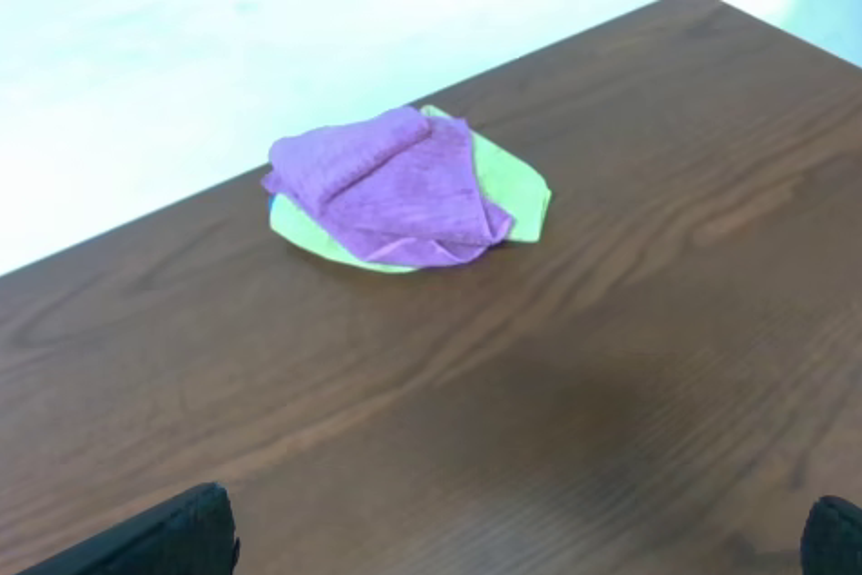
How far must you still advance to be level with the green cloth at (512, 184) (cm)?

around 41.7 centimetres

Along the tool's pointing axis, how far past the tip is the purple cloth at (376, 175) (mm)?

around 386 millimetres

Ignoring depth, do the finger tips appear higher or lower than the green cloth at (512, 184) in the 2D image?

lower

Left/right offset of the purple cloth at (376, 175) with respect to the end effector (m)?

0.108 metres left

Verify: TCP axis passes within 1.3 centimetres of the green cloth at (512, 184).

no

